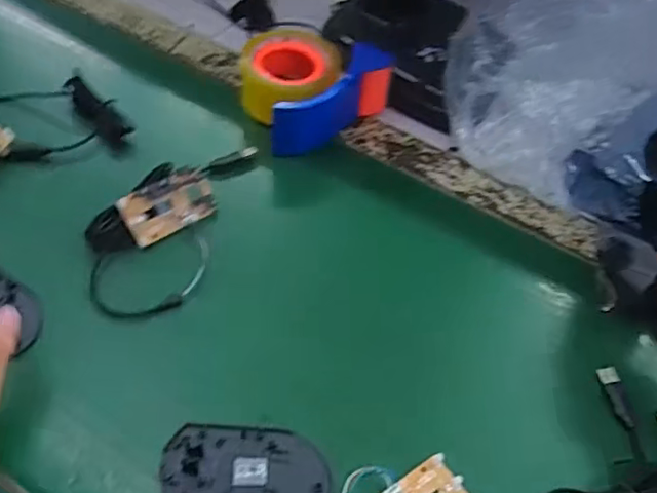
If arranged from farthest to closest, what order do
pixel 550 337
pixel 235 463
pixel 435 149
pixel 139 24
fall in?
pixel 139 24 → pixel 435 149 → pixel 550 337 → pixel 235 463

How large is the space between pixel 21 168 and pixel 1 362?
0.240 m

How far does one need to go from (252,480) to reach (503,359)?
227 millimetres

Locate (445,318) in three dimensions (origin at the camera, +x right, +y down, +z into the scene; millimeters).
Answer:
(100, 62, 525)

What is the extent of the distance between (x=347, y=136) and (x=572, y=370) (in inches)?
12.12

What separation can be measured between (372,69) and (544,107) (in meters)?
0.171

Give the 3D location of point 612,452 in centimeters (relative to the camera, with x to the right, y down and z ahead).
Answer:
(20.2, 14.6, 43.4)

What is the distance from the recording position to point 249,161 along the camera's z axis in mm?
588

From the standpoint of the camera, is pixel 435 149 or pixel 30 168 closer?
pixel 30 168

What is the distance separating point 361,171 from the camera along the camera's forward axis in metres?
0.596

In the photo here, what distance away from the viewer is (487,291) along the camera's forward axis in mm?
528

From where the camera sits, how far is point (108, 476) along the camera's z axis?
0.403m

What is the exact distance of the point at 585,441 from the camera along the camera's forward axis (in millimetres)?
446

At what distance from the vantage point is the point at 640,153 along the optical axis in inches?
24.11

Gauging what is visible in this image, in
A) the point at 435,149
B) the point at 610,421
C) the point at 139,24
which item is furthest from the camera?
the point at 139,24

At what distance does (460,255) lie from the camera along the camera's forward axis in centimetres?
54.3

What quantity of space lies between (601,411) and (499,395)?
0.242 feet

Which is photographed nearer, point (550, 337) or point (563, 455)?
point (563, 455)

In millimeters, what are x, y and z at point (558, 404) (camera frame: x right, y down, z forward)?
(178, 121, 471)

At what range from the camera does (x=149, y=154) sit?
1.973 feet

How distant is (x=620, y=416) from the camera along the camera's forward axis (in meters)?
0.455

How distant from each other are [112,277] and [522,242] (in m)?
0.352

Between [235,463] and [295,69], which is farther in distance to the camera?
[295,69]
